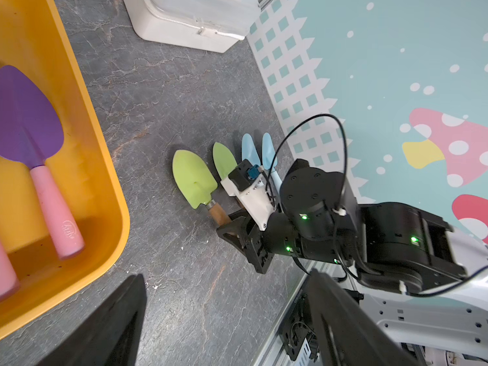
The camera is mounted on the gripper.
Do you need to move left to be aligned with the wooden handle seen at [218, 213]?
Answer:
Yep
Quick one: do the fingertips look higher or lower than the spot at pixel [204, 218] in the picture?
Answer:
Lower
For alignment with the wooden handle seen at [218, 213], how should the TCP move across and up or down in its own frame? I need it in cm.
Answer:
Left 1.1 centimetres / down 16.6 centimetres
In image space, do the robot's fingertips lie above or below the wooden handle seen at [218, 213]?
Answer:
Below
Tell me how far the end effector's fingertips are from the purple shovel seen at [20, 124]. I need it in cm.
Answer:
Around 29.8 centimetres
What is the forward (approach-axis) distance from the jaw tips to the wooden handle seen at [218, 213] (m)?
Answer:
Around 0.257 metres
